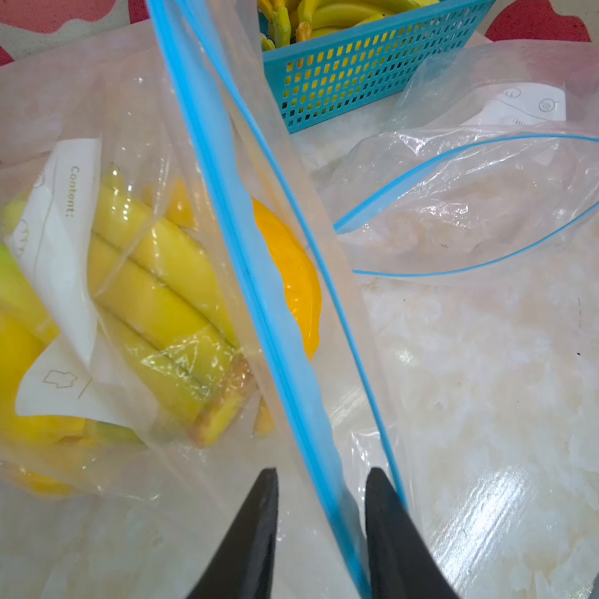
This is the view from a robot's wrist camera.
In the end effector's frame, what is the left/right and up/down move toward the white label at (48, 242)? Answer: Roughly 5 inches left and 2 inches up.
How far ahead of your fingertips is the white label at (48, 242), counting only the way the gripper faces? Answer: It's 3 inches.
